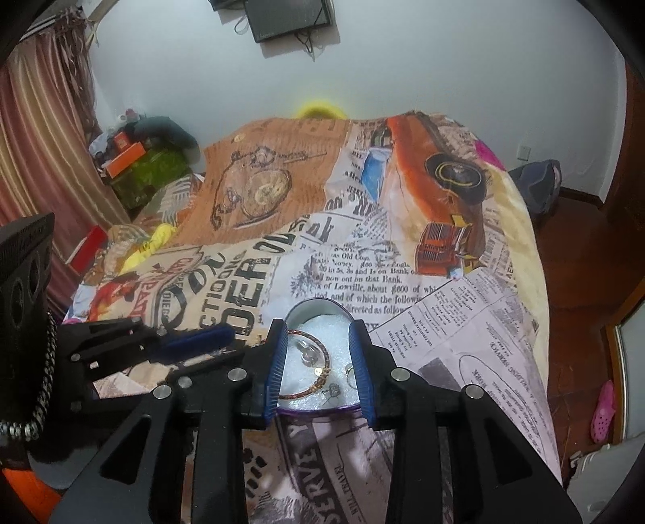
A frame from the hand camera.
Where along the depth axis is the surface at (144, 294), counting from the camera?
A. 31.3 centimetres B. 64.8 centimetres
A.
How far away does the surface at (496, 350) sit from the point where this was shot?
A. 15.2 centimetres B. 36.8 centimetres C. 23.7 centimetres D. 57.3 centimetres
A.
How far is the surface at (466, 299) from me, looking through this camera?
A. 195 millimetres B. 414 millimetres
A.
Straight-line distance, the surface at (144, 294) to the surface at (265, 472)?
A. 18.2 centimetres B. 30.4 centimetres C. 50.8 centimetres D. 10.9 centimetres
B.
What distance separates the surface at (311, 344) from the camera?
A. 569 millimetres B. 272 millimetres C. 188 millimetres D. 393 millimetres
C.
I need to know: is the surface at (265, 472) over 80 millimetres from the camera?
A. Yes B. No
A.
